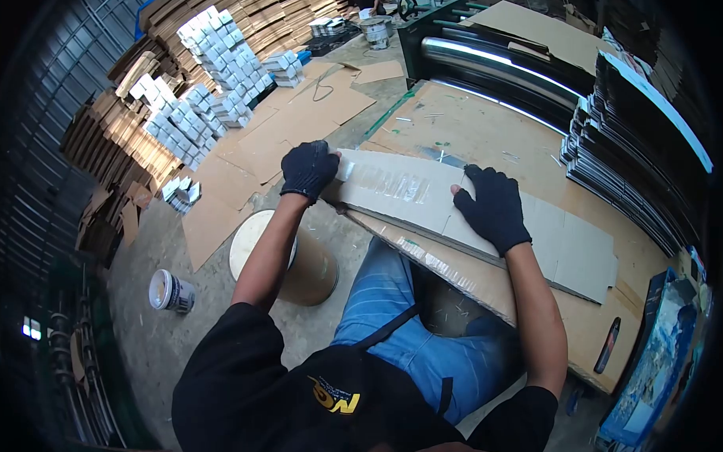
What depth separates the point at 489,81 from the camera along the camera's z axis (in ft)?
2.24

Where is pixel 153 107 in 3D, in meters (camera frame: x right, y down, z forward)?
(-2.007, -1.175, 1.493)

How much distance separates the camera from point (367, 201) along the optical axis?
1.521 feet

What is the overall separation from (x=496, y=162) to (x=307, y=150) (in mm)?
392

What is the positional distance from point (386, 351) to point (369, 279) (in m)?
0.21

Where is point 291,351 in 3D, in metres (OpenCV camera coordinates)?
(-0.387, 0.703, 1.190)

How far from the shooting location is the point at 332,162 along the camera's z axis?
0.44 m

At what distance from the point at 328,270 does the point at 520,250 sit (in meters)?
0.99

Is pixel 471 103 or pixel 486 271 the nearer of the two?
pixel 486 271

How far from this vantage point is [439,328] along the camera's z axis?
1073 mm

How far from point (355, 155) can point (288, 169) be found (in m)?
0.18

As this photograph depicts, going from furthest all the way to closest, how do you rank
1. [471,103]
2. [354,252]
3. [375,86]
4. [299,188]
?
[375,86], [354,252], [471,103], [299,188]

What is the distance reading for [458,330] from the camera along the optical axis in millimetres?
1023

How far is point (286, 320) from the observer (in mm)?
1274

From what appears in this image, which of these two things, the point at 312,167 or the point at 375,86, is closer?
the point at 312,167

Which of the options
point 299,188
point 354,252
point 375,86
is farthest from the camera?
point 375,86

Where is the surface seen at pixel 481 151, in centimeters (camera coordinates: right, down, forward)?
(27.0, -16.7, 47.9)

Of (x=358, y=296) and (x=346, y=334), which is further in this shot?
(x=358, y=296)

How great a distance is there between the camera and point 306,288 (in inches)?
46.71

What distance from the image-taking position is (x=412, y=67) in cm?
60.6

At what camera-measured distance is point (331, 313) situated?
123.7 centimetres

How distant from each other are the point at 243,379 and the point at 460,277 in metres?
0.36

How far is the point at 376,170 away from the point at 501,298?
34.4 cm
